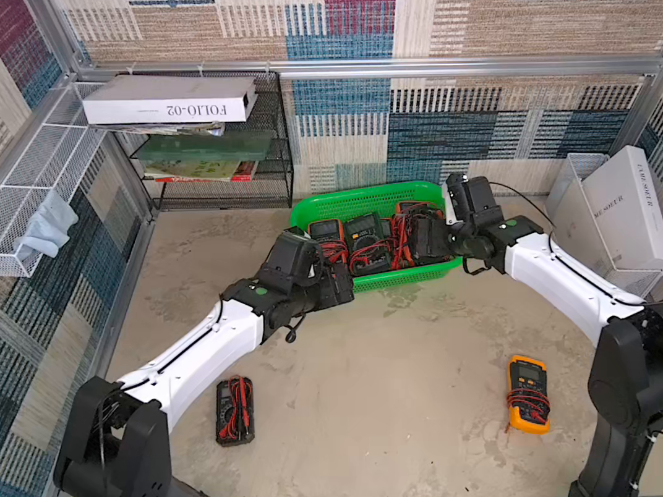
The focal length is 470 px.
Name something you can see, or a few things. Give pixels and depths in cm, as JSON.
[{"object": "green multimeter", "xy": [368, 254], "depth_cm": 99.9}, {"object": "black wire shelf", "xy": [247, 163], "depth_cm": 106.6}, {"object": "white folio box", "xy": [175, 99], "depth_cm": 82.2}, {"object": "white box", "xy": [623, 193], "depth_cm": 95.5}, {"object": "green book on shelf", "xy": [186, 146], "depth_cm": 101.0}]
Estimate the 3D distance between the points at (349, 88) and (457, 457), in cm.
77.0
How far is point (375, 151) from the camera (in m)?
1.156
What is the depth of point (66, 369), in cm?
91.7
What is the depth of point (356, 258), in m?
1.005
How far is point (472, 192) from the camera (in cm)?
71.3
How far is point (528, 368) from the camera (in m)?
0.908
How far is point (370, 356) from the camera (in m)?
0.959
